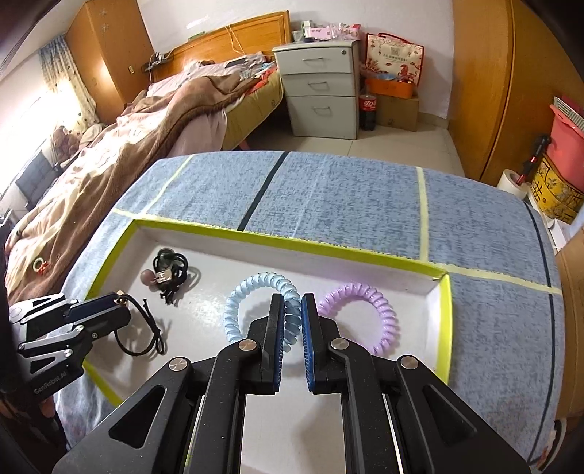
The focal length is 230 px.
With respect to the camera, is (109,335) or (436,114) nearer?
(109,335)

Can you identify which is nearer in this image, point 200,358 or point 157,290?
point 200,358

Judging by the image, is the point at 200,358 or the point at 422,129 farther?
the point at 422,129

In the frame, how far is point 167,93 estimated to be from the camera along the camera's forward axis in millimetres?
1147

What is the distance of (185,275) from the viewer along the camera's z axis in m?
0.168

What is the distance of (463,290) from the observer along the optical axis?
12.7 centimetres

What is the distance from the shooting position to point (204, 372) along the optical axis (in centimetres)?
6.1

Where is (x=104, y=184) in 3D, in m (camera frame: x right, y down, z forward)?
(-0.561, -0.182, 0.485)

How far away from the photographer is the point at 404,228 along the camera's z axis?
0.544 feet

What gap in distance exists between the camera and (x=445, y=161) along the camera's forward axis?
3.112ft

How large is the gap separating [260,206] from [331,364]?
0.166 m

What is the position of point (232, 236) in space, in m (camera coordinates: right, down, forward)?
(-0.041, -0.006, 0.157)

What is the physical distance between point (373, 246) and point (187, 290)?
0.497ft

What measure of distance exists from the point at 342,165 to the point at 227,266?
15.2 centimetres

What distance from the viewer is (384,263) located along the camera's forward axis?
4.89 inches

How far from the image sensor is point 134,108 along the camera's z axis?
1.206 m

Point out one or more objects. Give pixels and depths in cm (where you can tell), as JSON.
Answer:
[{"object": "pink bead", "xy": [148, 278], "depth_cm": 16.9}, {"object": "light blue spiral hair tie", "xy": [254, 284]}, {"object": "bed", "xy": [128, 146], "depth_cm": 58.4}, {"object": "purple spiral hair tie", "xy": [365, 317]}]

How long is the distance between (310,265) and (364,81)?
1.343 metres
